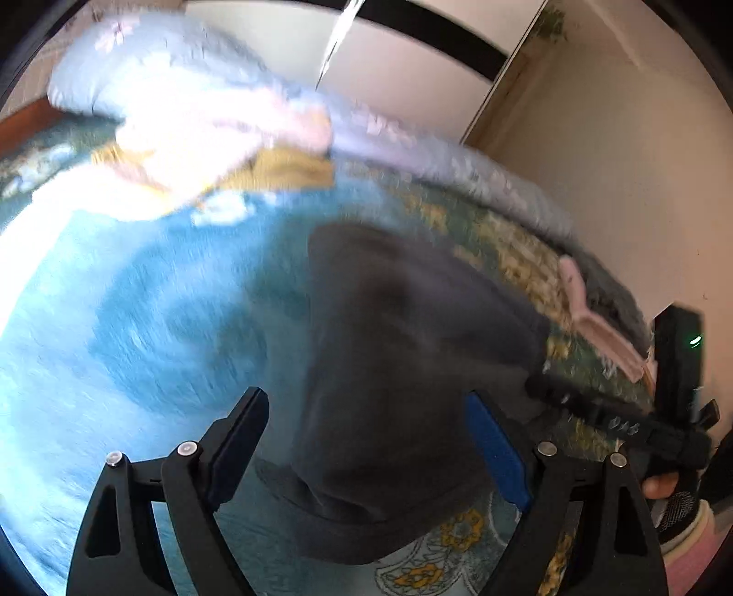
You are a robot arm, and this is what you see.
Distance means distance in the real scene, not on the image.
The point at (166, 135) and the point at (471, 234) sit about 0.532 m from each other.
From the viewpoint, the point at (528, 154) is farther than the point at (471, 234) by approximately 1.537 m.
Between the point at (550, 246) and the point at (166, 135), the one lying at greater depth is the point at (550, 246).
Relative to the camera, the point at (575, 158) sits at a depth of 1.586 m.
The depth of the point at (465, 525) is 0.160 m.
